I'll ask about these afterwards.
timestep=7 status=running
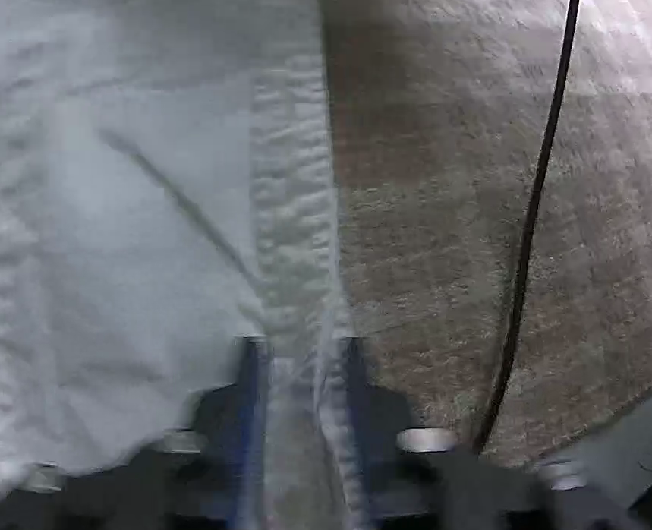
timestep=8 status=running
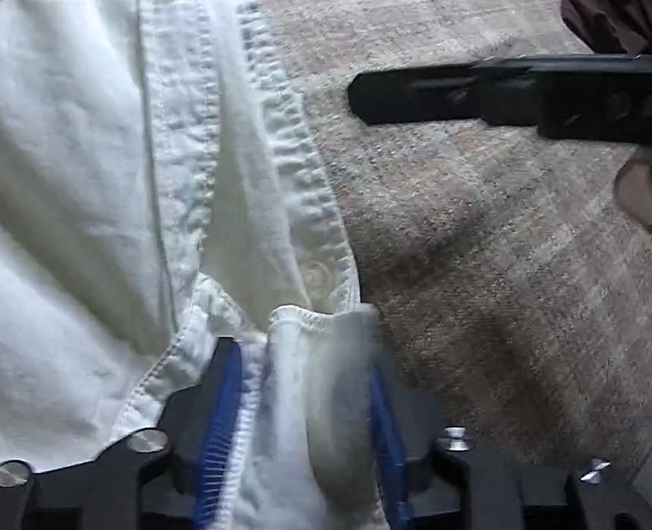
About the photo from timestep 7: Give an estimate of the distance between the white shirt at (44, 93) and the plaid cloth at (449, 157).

about 15.3 centimetres

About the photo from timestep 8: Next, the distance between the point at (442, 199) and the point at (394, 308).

about 5.6 centimetres

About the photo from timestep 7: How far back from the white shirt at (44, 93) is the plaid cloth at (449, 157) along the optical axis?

about 3.3 centimetres

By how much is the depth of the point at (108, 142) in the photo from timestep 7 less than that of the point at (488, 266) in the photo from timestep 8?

6.2 centimetres

